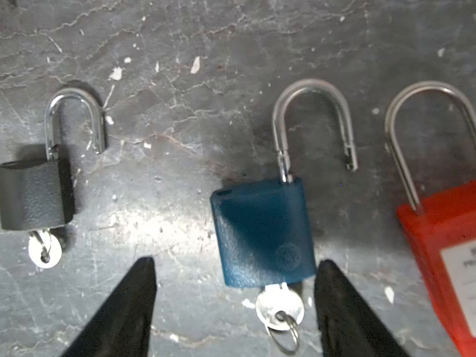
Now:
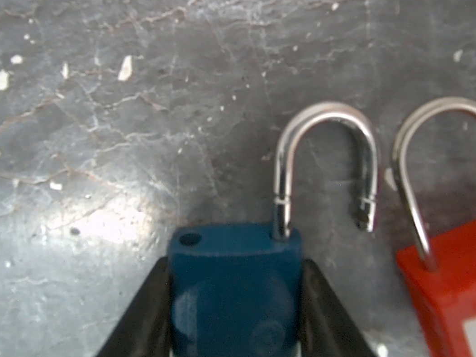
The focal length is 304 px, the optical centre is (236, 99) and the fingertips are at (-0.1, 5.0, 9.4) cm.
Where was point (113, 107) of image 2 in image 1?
[187, 91]
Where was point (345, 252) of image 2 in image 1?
[355, 205]
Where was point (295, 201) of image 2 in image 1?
[312, 162]
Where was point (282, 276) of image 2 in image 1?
[291, 210]
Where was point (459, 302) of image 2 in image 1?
[435, 232]
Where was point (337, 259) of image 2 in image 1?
[348, 211]
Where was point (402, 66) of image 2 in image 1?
[395, 61]
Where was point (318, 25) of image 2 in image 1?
[329, 32]
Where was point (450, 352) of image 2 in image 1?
[433, 277]
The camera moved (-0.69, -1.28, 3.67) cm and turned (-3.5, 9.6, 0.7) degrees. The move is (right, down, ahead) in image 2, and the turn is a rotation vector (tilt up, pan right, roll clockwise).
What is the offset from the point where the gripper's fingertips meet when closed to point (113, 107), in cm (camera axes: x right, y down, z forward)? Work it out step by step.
Same point in image 1: (187, 91)
Lens distortion: small
Corrected for the turn = (187, 91) rotated by (3.5, -9.6, -0.7) degrees = (132, 73)
Shift in y = 73 - 107 = -34 px
Pixels from centre = 73 - 99 = -26 px
Depth = (focal length * move down - pixels from centre * move ahead) / shift = (304 * (-1.28) - (-26) * 3.67) / (-34) = (-389.12 - (-95.42)) / (-34) = -293.7 / (-34) = 8.6 cm
Right of the camera = (x - centre x) * depth / focal length = (113 - 236) * 8.6 / 304 = -3.5 cm
Down from the camera = (y - centre y) * depth / focal length = (107 - 99) * 8.6 / 304 = 0.2 cm
From the fingertips = (right, down, depth) - fingertips = (-3.5, 0.2, 8.6) - (-0.1, 5.0, 9.4) = (-3.4, -4.8, -0.8) cm
Between the fingers? no
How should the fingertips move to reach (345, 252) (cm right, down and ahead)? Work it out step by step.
Same point in image 1: (355, 205)
Lens distortion: small
Corrected for the turn = (355, 205) rotated by (3.5, -9.6, -0.7) degrees = (299, 179)
Shift in y = 179 - 252 = -73 px
Pixels from centre = 179 - 99 = 80 px
Depth = (focal length * move down - pixels from centre * move ahead) / shift = (304 * (-1.28) - 80 * 3.67) / (-73) = (-389.12 - 293.6) / (-73) = -682.72 / (-73) = 9.4 cm
Right of the camera: about 3.4 cm
Down from the camera: about 4.4 cm
From the fingertips = (right, down, depth) - fingertips = (3.4, 4.4, 9.4) - (-0.1, 5.0, 9.4) = (3.5, -0.6, 0.0) cm
Between the fingers? maybe
